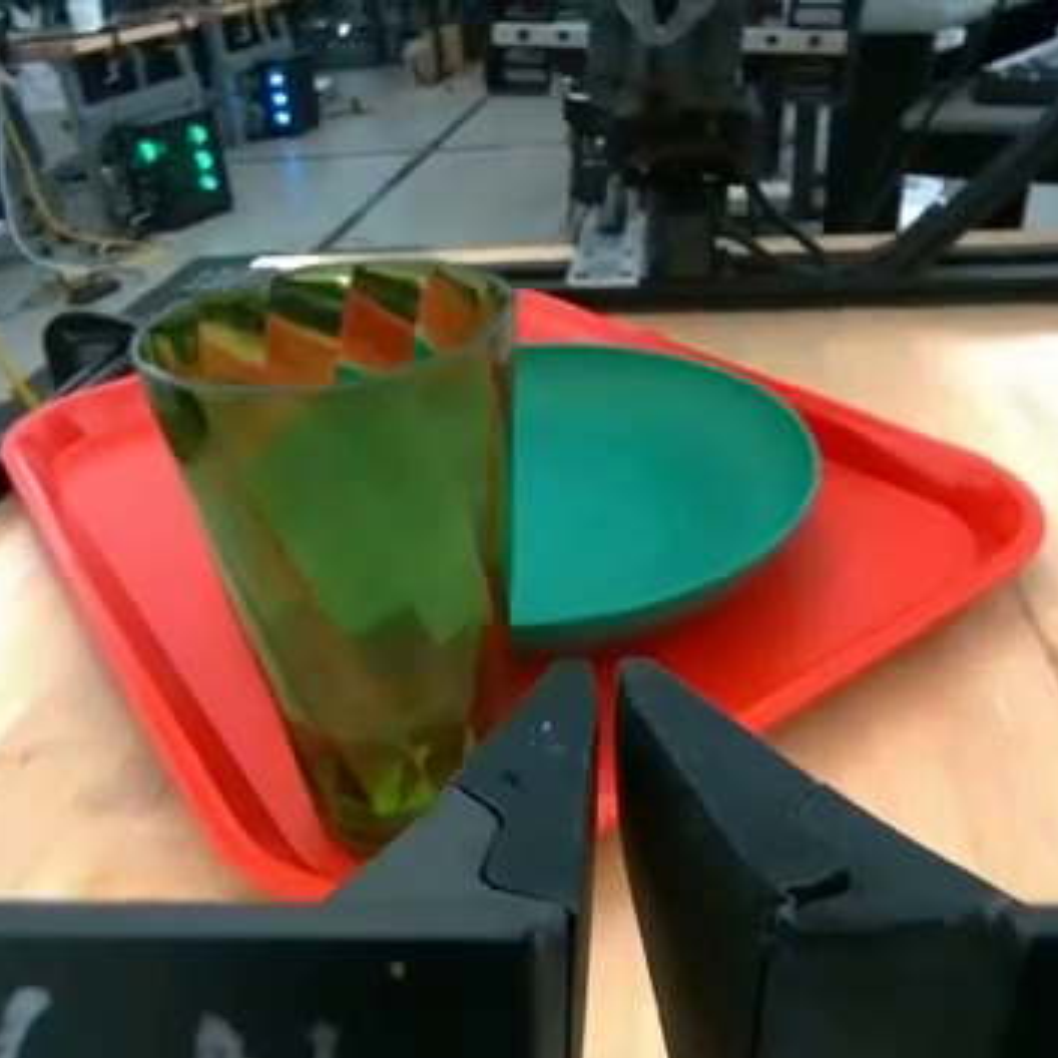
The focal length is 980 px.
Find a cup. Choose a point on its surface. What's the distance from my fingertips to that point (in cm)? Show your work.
Where the fingertips would meet: at (609, 721), depth ≈ 11.0 cm
Cup: at (341, 350), depth ≈ 27.0 cm
Ahead = object depth − fingertip depth = 27.0 − 11.0 = 16.0 cm
Right of the fingertips ≈ -5.9 cm
Down from the fingertips ≈ -7.5 cm
Total distance = √(ahead² + right² + down²) = √(16.0² + (-5.9)² + (-7.5)²) = 18.6 cm
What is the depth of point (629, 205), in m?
0.79
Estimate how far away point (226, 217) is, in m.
4.47
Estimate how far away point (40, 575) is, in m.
0.45
